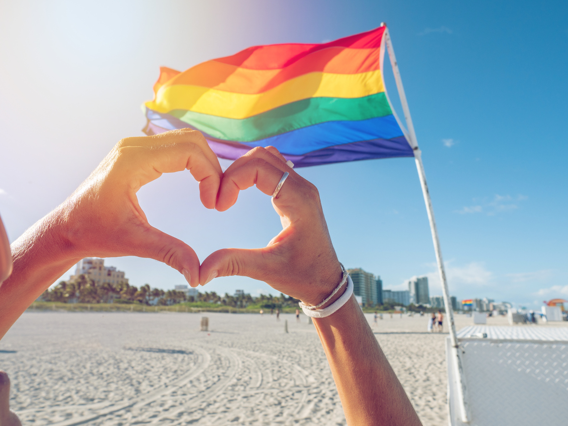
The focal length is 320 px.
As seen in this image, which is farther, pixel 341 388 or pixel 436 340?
pixel 436 340

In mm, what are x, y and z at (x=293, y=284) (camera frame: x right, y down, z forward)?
(32, 237, 1066)

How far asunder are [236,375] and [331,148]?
7.89m

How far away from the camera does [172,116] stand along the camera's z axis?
17.9 feet

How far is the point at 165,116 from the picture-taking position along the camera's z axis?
5.51 m

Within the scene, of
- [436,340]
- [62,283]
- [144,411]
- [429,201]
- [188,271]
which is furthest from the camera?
[62,283]

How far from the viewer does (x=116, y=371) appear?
387 inches

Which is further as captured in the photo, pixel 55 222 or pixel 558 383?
pixel 558 383

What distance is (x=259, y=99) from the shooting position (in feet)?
17.0

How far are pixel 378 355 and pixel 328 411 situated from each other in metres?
6.97

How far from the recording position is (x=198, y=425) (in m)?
6.01

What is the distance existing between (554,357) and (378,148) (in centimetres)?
322

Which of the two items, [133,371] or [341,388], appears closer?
[341,388]

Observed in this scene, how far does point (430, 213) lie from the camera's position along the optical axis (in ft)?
12.7

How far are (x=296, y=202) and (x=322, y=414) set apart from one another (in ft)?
23.4

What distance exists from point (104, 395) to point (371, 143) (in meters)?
8.29

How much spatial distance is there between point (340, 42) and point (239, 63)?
158 cm

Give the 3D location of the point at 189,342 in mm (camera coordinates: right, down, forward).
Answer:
(-4964, 6778, 16781)

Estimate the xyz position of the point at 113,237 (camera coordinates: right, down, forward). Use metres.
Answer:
(-0.52, 0.08, 0.98)

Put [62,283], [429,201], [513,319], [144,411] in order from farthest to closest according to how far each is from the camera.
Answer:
[62,283] → [513,319] → [144,411] → [429,201]

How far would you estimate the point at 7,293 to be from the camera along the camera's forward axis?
951mm

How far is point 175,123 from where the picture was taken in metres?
5.55

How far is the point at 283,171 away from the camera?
3.68ft
